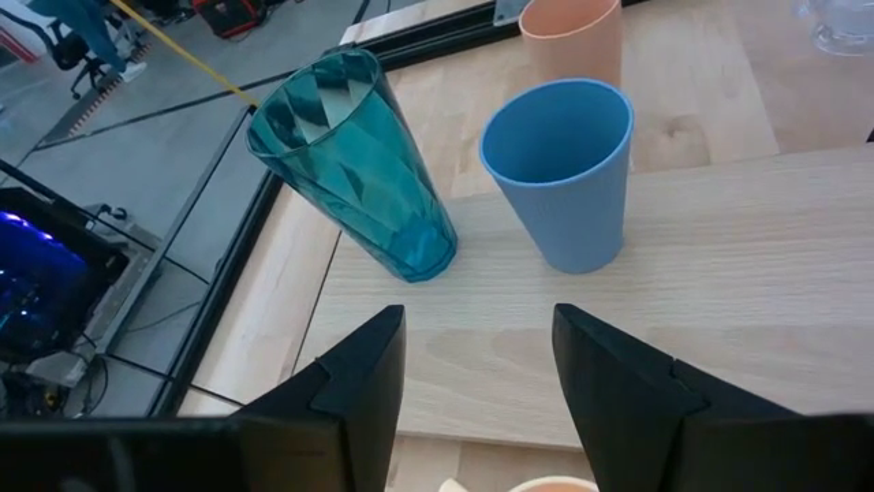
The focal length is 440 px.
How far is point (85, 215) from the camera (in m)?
2.175
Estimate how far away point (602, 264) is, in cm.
29.4
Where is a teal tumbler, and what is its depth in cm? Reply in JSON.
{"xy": [329, 135], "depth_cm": 22.4}
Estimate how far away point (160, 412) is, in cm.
41.6
